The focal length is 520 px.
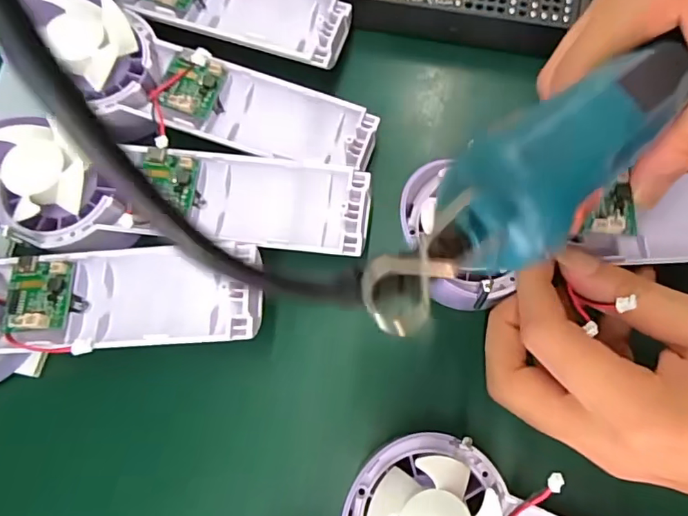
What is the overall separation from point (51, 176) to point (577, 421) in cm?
23.8

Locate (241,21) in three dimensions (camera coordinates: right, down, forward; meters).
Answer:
(-0.055, -0.129, 0.291)

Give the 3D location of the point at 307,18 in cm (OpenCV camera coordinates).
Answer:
(-1.9, -12.8, 28.0)

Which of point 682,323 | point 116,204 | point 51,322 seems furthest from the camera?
point 116,204

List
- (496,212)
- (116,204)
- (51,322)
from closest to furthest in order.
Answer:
(496,212)
(51,322)
(116,204)

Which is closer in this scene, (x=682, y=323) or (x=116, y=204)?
(x=682, y=323)

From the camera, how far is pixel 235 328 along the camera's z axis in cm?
21.9

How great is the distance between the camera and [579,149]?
4.97 inches

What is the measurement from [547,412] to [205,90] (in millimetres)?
216

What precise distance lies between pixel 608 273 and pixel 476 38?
0.155m

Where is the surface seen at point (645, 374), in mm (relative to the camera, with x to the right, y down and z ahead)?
(102, 40, 165)

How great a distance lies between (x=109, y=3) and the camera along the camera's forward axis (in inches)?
10.18

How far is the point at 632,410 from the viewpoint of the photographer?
0.525 ft

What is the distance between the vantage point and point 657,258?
21.0cm

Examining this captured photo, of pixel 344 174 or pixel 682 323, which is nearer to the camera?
pixel 682 323

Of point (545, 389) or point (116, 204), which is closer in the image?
point (545, 389)

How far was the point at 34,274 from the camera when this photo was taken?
0.791ft

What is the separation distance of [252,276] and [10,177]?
114mm

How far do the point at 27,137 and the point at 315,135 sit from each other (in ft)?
0.419

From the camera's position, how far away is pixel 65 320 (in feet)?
0.772

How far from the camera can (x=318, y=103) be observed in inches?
10.45

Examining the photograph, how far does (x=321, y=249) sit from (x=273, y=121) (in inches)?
3.22

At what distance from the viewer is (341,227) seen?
237 mm
